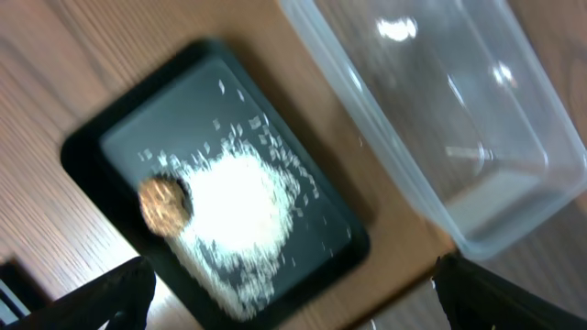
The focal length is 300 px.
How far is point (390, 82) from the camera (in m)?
0.326
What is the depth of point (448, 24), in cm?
28.3
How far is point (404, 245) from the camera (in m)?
0.344
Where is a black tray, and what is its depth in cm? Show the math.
Position in the image: (160, 118)
Edges: (131, 89), (298, 306)
Apparent span = sqrt((298 - 131)^2 + (306 - 89)^2) = 274 px
True span ≈ 28.2 cm
Depth = focal length * true span / apparent span = 300 * 28.2 / 274 = 30.9 cm
